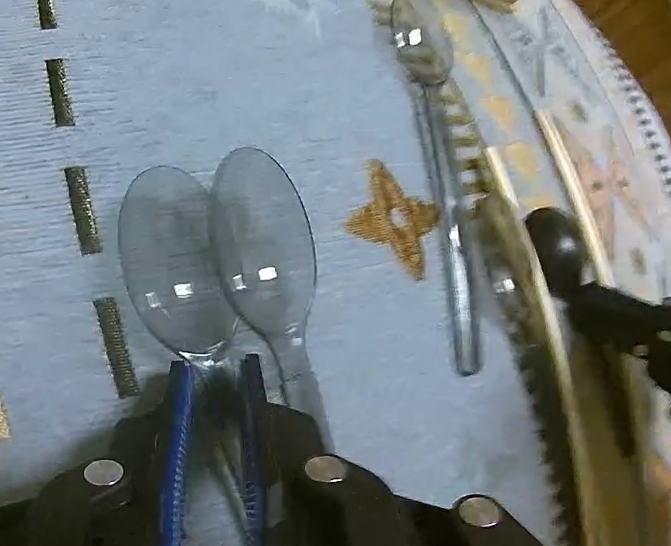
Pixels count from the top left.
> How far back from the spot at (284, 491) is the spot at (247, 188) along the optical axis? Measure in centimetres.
In this image, the spot at (247, 188) is behind the spot at (284, 491) by roughly 6.1 cm.
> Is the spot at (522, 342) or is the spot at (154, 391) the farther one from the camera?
Between the spot at (154, 391) and the spot at (522, 342), the one that lies farther from the camera is the spot at (522, 342).
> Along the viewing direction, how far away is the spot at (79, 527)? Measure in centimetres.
Along the camera's viewing axis, the spot at (79, 527) is 5.9 cm out.
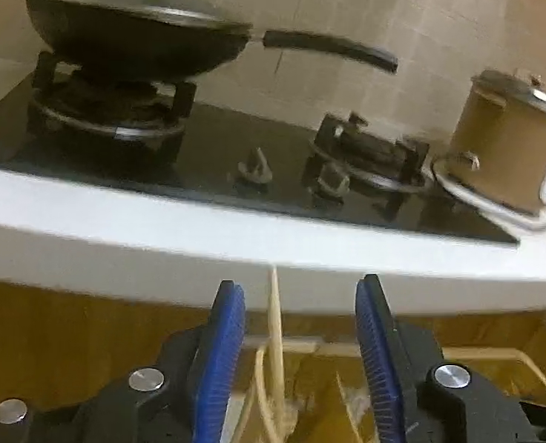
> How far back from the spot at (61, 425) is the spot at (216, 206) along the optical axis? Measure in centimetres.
In this image, the spot at (216, 206) is behind the spot at (61, 425) by roughly 35.9 cm.
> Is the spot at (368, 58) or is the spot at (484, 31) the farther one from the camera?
Between the spot at (484, 31) and the spot at (368, 58), the one that lies farther from the camera is the spot at (484, 31).
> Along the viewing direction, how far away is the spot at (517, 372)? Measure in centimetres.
Along the camera's viewing axis, the spot at (517, 372) is 25.5 cm out.
